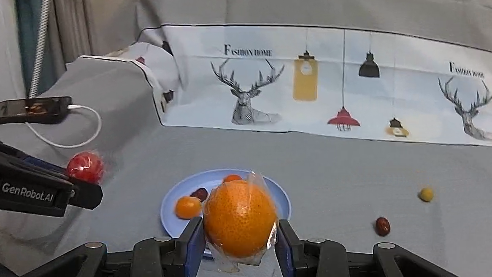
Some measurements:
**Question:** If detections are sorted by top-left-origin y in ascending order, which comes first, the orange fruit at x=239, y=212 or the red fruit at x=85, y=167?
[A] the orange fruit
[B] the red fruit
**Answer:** B

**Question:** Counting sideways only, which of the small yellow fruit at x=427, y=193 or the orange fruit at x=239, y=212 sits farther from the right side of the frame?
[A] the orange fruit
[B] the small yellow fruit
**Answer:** A

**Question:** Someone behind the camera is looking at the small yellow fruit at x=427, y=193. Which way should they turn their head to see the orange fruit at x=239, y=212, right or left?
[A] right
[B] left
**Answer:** B

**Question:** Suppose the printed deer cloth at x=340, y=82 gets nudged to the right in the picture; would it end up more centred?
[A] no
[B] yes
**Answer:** A

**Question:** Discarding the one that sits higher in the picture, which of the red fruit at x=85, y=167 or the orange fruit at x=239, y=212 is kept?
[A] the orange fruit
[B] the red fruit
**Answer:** A

